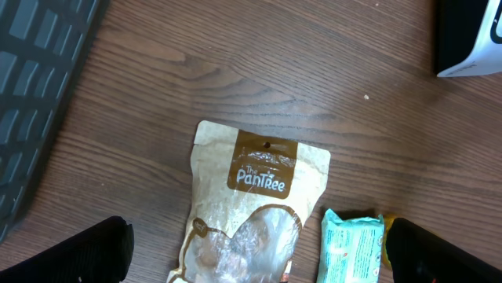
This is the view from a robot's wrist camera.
Q1. In the image from the wrist camera, what shift lines the gripper up on the packet at <353, 237> (inches)? Round it.
A1. 5 in to the right and 6 in down.

Q2. What's the fingertip-to-target distance if the target is the Pantree pouch at <260, 174> (inches)? Round it.
A2. 7 in.

Q3. What distance along the pointing axis separates the jaws from the packet at <353, 237> (inches)? Round it.
A3. 6 in.

